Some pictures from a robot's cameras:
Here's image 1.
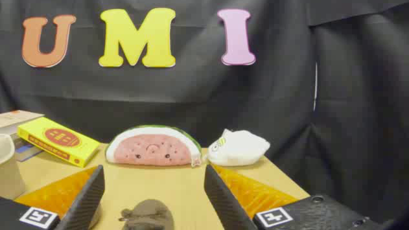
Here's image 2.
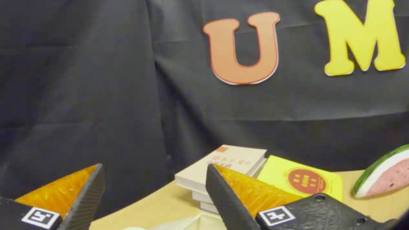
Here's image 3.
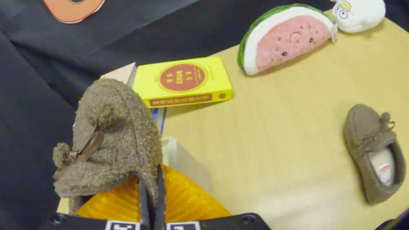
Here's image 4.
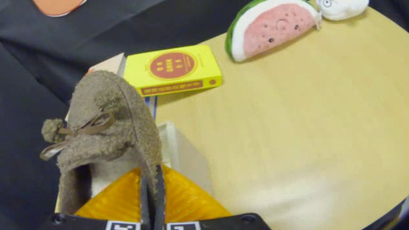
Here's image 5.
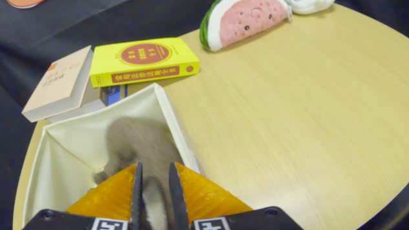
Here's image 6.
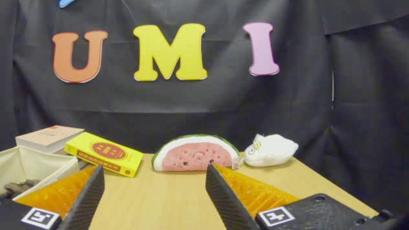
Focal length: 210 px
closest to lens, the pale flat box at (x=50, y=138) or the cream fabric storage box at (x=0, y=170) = The cream fabric storage box
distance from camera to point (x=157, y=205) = 491 mm
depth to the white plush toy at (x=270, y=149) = 701 mm
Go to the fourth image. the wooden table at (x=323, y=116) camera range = 379 mm
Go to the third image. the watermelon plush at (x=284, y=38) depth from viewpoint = 479 mm
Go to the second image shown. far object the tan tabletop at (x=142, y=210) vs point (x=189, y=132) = Point (x=189, y=132)
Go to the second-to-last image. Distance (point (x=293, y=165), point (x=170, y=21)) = 716 mm
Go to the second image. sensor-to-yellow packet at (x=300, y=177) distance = 495 mm
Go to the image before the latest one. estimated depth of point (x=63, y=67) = 497 mm
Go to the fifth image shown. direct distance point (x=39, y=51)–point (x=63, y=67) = 291 mm
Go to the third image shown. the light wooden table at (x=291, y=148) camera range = 380 mm
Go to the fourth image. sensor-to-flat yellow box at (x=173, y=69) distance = 539 mm
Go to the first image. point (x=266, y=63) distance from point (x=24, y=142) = 1077 mm
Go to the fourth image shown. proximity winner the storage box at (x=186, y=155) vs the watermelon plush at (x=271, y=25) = The storage box
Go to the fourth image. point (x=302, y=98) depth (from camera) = 431 mm
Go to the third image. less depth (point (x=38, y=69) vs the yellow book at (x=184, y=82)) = The yellow book at (x=184, y=82)
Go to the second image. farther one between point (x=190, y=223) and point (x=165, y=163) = Point (x=165, y=163)
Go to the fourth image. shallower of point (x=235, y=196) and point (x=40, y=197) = Point (x=235, y=196)
